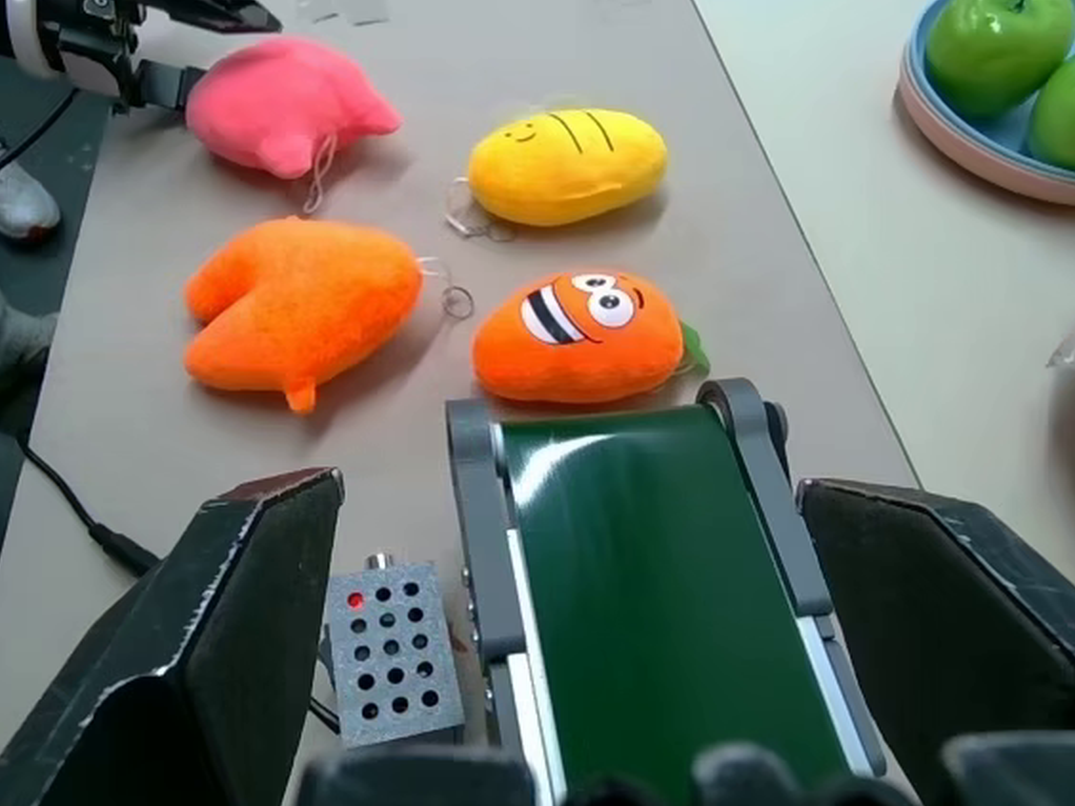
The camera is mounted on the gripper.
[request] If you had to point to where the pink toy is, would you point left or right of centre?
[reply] Left.
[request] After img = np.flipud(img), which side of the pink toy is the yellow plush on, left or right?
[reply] Right.
